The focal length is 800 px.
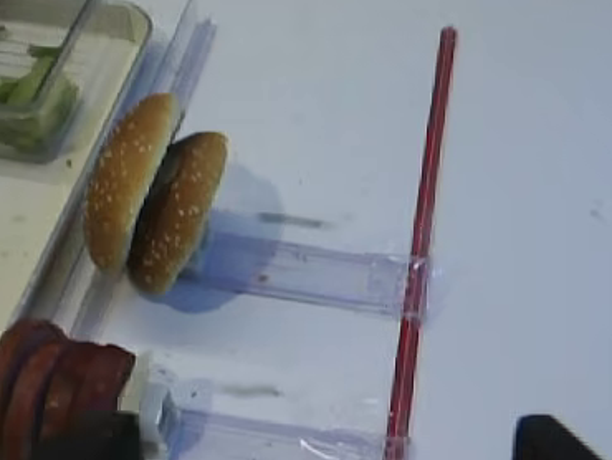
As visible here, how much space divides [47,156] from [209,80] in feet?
0.386

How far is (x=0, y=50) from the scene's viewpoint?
1.795ft

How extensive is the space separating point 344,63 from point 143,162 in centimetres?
22.9

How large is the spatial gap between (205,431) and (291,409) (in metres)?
0.043

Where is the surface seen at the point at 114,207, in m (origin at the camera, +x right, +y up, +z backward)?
(-0.085, 0.010, -0.362)

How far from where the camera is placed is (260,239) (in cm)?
46.0

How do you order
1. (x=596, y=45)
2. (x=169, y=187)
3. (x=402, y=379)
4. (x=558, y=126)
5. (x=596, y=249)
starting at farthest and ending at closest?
(x=596, y=45) > (x=558, y=126) > (x=596, y=249) > (x=402, y=379) > (x=169, y=187)

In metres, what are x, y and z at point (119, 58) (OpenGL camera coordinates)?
(-0.124, 0.114, -0.548)

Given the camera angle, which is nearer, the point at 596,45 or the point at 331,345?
the point at 331,345

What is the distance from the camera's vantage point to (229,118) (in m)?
0.518

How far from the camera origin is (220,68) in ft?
1.792

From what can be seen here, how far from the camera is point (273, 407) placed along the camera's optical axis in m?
0.396

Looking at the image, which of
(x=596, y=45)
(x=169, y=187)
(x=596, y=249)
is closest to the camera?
(x=169, y=187)

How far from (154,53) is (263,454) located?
29.4 cm

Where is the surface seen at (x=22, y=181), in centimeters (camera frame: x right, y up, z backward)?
(-16.6, 2.8, -48.1)

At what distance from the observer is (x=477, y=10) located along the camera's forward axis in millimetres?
586

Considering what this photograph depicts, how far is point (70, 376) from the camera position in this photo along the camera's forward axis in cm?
34.0

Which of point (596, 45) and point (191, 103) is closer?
point (191, 103)

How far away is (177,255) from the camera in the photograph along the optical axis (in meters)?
0.375

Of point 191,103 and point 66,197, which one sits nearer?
point 66,197

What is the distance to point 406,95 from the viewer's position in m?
0.533

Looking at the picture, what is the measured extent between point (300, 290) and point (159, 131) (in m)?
0.121

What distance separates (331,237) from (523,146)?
142 mm
